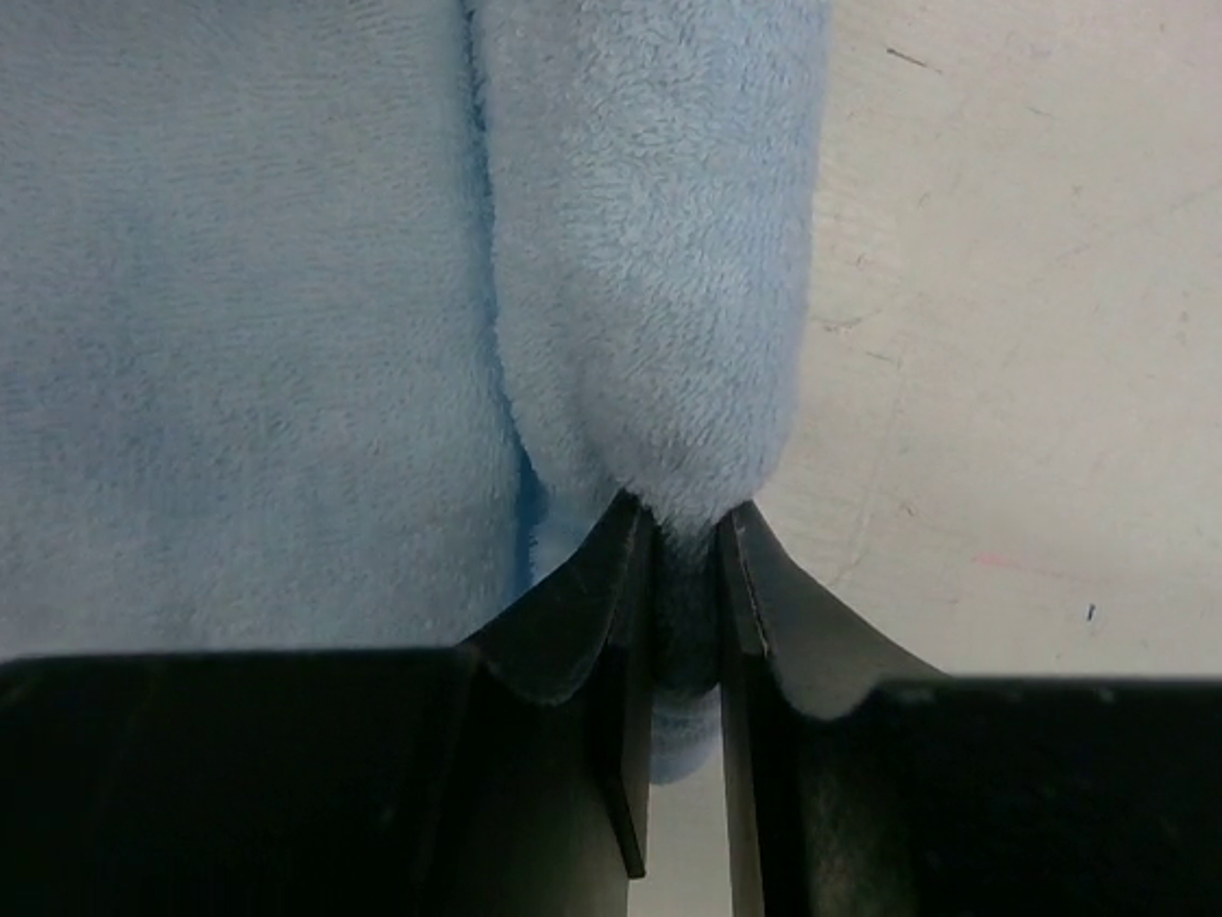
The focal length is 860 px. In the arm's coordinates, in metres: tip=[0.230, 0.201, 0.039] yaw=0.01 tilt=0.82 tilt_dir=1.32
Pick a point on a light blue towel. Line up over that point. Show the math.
Light blue towel: pixel (258, 399)
Where the gripper would land: (686, 510)
Gap right in the image ≈ -0.073 m
Gap up in the image ≈ 0.020 m
Image right, in the arm's axes = (cos(yaw), sin(yaw)) = (cos(0.01), sin(0.01)) = (1.000, 0.010)
Image up, in the arm's axes = (-sin(yaw), cos(yaw)) = (-0.010, 1.000)
Move = gap right * image right + gap up * image up = -0.073 * (1.000, 0.010) + 0.020 * (-0.010, 1.000) = (-0.073, 0.019) m
Target = tip + move = (0.230, 0.201) + (-0.073, 0.019) = (0.157, 0.220) m
Length of the move = sqrt((-0.073)^2 + 0.019^2) = 0.075 m
Lined up already (within 0.02 m)? 0.075 >= 0.02, so no
